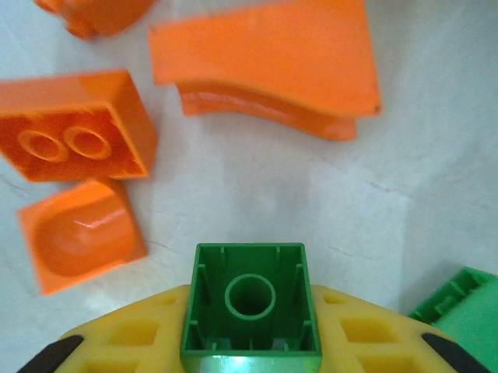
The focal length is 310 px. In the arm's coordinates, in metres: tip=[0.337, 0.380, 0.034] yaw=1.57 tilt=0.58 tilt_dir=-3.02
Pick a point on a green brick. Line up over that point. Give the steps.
Green brick: pixel (250, 299)
Going straight down, the gripper lands at: (250, 302)
Gap right in the picture ≈ 0.000 m
Gap up in the picture ≈ 0.001 m
Picture right, in the arm's axes = (cos(yaw), sin(yaw)) = (cos(1.57), sin(1.57)) = (0.001, 1.000)
Picture up, in the arm's axes = (-sin(yaw), cos(yaw)) = (-1.000, 0.001)
Move = gap right × picture right + gap up × picture up = 0.000 × (0.001, 1.000) + 0.001 × (-1.000, 0.001) = (-0.001, 0.000) m
Goal = tip + move = (0.337, 0.380) + (-0.001, 0.000) = (0.336, 0.380) m
Length of the move = √((-0.001)² + 0.000²) = 0.001 m
Already lined up (within 0.02 m)? 0.001 < 0.02, so yes
